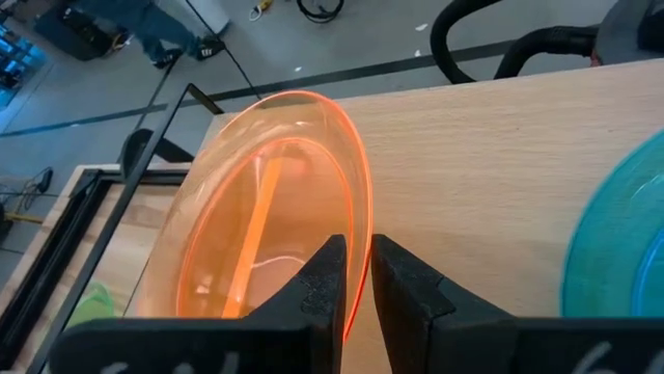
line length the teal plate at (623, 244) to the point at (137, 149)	0.607 m.
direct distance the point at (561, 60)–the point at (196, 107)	2.140 m.
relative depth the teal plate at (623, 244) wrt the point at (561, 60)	-1.024 m.
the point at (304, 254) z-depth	0.165 m.
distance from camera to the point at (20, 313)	0.517 m.
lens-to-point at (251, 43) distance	2.385 m.
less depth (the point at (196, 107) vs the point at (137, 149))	The point at (137, 149).
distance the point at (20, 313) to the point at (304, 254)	0.608 m.
